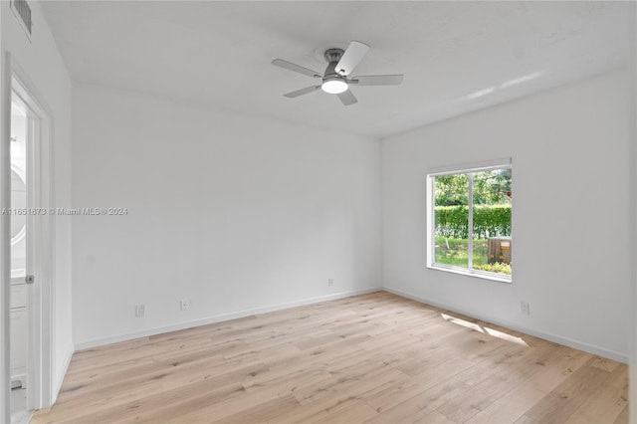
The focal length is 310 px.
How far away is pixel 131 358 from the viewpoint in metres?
2.88

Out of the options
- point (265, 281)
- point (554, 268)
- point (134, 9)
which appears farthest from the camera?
point (265, 281)

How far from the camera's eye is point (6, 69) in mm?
1399

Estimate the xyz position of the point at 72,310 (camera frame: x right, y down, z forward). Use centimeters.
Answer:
(-238, 95, 303)

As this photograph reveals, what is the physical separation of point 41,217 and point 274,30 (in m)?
2.07

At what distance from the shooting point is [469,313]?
13.1ft

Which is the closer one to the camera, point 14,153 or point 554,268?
point 14,153

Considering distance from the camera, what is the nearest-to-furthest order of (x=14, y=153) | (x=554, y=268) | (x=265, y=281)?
(x=14, y=153)
(x=554, y=268)
(x=265, y=281)

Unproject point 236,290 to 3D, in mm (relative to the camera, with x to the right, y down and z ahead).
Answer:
(-1036, 986, 3953)

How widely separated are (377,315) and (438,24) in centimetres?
327

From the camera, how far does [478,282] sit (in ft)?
12.8

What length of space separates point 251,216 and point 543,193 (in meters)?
3.35

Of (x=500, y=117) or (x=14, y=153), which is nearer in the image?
(x=14, y=153)

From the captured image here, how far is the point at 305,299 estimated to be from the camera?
14.8 feet

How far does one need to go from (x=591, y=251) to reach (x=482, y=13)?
7.98 feet

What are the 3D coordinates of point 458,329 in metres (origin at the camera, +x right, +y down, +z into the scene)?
(1.58, 1.33, 3.54)

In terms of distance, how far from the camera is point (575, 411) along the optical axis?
6.89 ft

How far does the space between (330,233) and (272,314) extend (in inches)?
57.3

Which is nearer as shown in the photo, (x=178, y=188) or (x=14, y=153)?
(x=14, y=153)

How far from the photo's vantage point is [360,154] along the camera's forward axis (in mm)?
5117

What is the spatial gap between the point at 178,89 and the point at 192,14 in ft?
4.38

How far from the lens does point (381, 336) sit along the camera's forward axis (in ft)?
11.1

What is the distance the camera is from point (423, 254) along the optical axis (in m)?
4.62
